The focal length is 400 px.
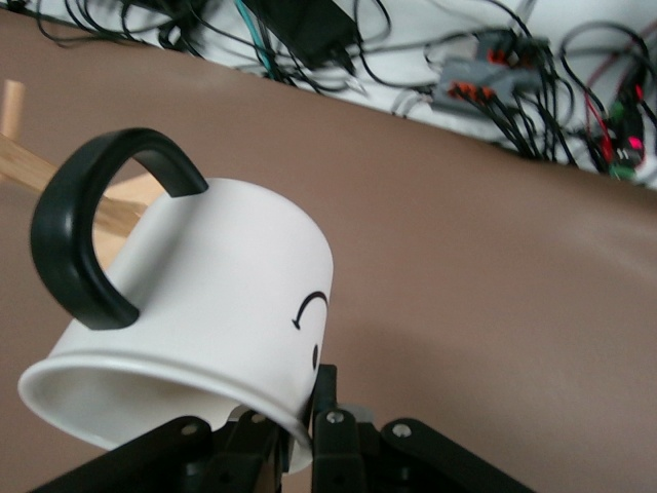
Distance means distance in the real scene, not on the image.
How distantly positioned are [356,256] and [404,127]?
185mm

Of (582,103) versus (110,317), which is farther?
(582,103)

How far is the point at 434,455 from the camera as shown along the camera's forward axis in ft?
0.328

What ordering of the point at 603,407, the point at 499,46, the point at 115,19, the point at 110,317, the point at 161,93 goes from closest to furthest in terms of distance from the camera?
the point at 110,317 → the point at 603,407 → the point at 499,46 → the point at 161,93 → the point at 115,19

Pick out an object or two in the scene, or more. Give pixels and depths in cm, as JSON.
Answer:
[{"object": "cup", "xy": [204, 298], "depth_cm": 11.5}]

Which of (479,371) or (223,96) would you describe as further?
(223,96)

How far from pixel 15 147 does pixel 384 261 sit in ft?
1.206

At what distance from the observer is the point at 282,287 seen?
0.433 feet

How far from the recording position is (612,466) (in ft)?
1.393

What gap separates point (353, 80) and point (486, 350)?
0.395 meters

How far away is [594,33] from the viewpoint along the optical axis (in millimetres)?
552

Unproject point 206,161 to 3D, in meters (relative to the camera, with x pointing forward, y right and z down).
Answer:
(0.528, -0.166, -0.118)

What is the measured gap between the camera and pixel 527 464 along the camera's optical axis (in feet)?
1.406

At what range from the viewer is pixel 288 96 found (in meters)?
0.544

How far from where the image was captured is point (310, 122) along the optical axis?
0.533m

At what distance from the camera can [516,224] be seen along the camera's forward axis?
0.490 meters

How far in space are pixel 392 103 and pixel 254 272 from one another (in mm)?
481

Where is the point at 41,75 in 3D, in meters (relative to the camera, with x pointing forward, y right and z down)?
(0.571, -0.420, -0.253)
